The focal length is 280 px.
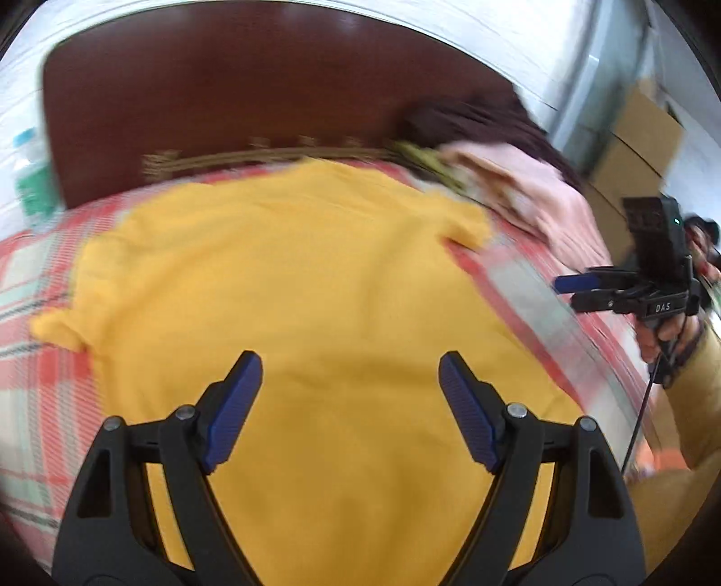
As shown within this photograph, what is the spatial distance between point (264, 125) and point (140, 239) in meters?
0.227

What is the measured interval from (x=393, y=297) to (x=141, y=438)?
0.684 feet

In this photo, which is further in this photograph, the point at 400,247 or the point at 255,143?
the point at 255,143

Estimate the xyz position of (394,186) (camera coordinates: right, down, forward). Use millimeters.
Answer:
(61, -131, 365)

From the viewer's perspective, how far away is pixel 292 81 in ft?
0.968

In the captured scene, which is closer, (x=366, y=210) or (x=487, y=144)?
(x=366, y=210)

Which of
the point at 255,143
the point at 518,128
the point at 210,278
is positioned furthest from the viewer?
the point at 518,128

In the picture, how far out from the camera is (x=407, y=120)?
0.391 metres

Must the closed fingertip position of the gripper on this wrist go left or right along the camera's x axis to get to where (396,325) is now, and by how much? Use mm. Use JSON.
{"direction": "right", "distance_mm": 38}

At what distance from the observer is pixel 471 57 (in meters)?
0.343

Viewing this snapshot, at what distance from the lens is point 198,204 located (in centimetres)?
25.0

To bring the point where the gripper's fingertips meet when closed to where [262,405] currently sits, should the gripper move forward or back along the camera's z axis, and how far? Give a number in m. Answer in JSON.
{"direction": "forward", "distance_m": 0.029}

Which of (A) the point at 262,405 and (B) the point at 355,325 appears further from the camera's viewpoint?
(B) the point at 355,325

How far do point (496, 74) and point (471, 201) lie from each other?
1.009ft

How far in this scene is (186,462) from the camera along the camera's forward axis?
50 mm

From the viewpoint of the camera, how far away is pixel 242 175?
33.1 cm

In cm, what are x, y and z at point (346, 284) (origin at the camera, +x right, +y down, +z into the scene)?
(-0.3, 0.2, 23.7)

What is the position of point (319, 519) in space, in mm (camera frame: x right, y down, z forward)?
(-18, 139, 119)

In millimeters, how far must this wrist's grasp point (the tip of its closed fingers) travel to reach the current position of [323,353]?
63

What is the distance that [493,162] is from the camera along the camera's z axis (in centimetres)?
36.6

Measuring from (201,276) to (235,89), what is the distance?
9.97 inches

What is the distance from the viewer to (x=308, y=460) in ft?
0.471

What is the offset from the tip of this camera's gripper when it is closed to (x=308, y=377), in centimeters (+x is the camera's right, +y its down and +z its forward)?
(-2.7, 2.9, 4.6)

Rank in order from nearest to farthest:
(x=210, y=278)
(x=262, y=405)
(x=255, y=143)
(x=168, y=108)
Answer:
(x=262, y=405) < (x=210, y=278) < (x=168, y=108) < (x=255, y=143)

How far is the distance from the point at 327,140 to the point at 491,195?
0.276 metres

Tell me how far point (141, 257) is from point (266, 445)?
0.617 feet

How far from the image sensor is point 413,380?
191mm
